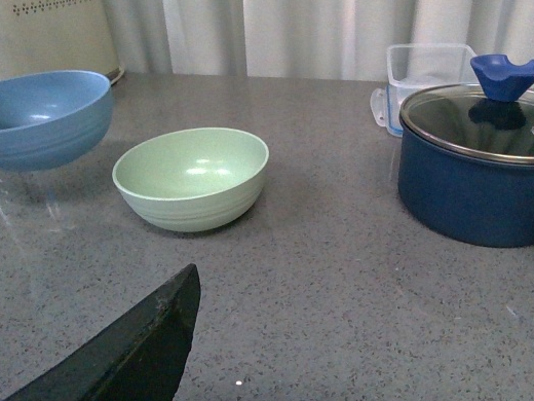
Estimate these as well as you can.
Q: Which direction, left or right, aligns the end effector with the blue bowl at x=70, y=126?
A: Left
Q: Left of the end effector or right of it, where's the green bowl at x=190, y=179?
A: Left
Q: Distance from the end of the fingers to the blue knob, please. Round it.
A: 29 centimeters
Q: fingertips to the blue bowl at x=70, y=126, forward component along the tool axis only? Round it.
A: 25 centimeters
